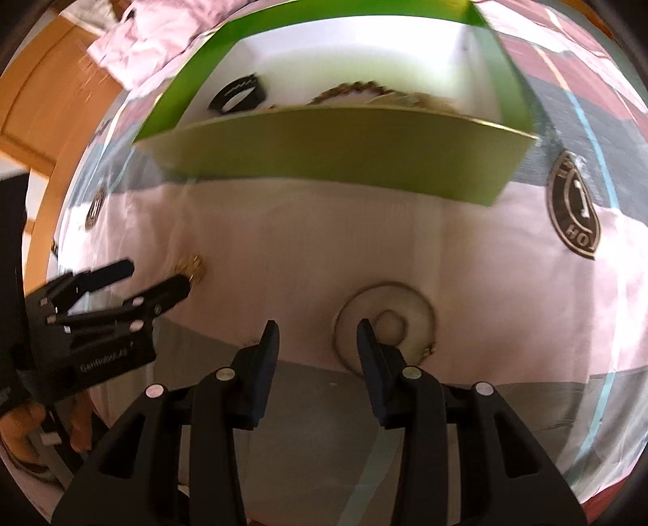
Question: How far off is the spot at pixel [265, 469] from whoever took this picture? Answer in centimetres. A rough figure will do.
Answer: 13 centimetres

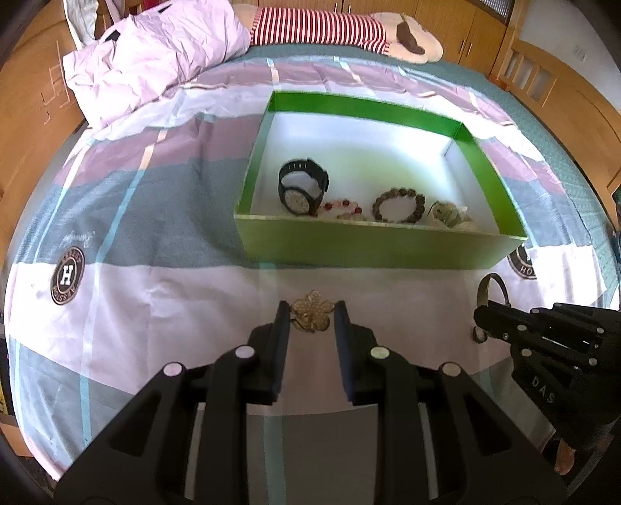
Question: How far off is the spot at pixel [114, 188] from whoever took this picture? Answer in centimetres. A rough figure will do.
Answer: 25 centimetres

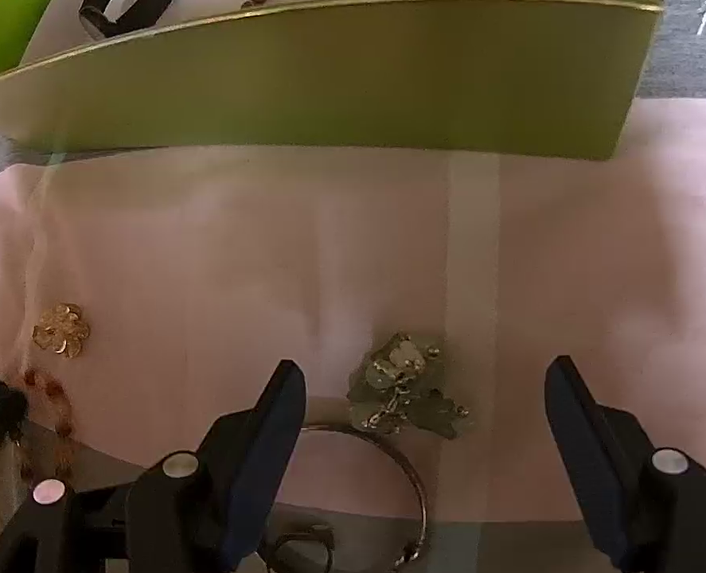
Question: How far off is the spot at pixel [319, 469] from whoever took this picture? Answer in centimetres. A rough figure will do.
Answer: 14 centimetres

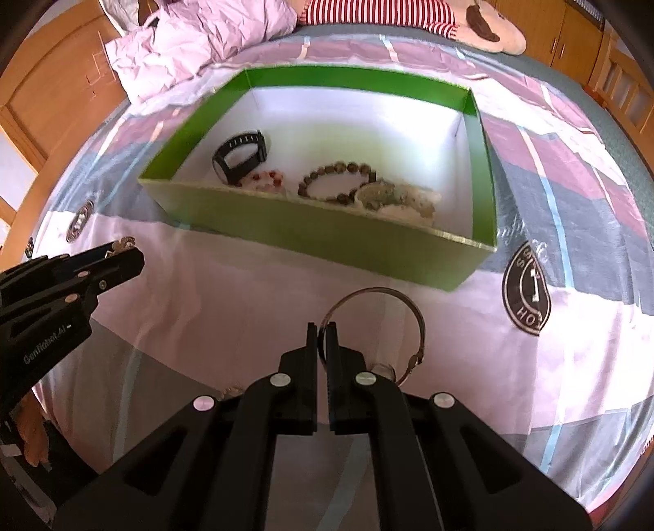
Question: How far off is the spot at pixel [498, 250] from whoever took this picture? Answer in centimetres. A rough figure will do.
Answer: 18 centimetres

